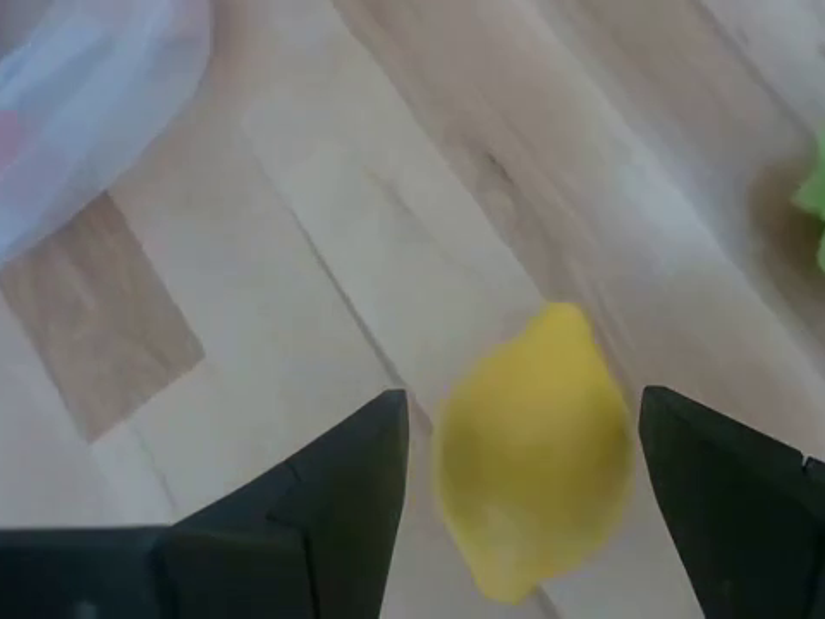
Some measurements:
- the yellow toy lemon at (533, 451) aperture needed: 5cm
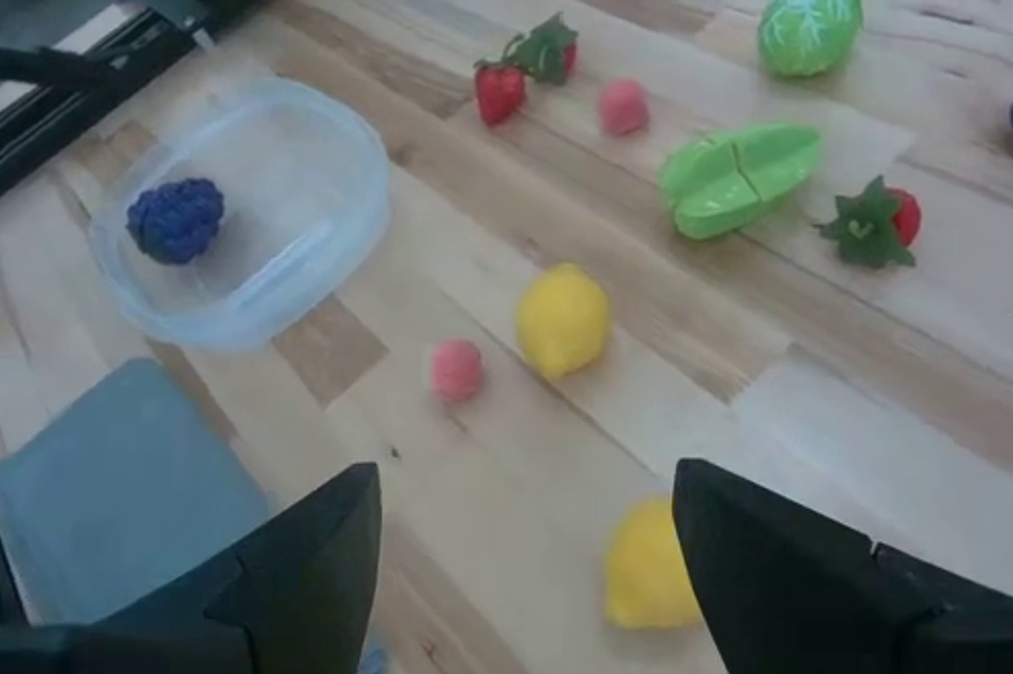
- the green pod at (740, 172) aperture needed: 4cm
